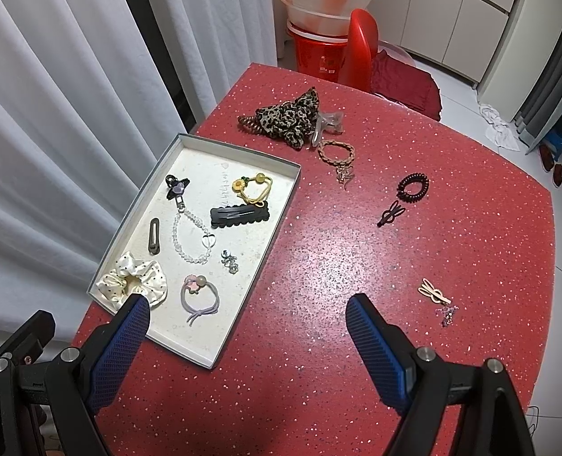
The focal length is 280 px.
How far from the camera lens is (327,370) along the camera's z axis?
31.0 centimetres

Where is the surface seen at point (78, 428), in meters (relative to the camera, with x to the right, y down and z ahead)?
(-0.047, 0.050, 0.040)

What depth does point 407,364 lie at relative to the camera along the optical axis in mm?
73

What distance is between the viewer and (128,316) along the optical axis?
88 mm

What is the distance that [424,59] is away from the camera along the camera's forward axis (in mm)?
1400

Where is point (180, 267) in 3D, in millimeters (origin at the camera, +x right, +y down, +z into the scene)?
(-135, 54, 357)

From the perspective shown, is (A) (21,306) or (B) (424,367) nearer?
(B) (424,367)

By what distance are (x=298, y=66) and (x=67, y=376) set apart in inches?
56.35

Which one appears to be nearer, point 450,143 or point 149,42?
point 450,143

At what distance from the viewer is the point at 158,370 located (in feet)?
1.01

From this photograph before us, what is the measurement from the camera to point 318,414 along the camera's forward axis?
11.32 inches

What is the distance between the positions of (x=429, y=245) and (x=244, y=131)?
1.146 ft

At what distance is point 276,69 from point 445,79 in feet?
4.81

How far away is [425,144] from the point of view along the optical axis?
0.44 metres

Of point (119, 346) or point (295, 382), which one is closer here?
point (119, 346)

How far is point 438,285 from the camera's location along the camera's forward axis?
1.134 feet

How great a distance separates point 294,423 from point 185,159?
42.5 centimetres

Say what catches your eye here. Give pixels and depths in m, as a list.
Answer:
- beige hair clip [434, 292]: 0.340 m
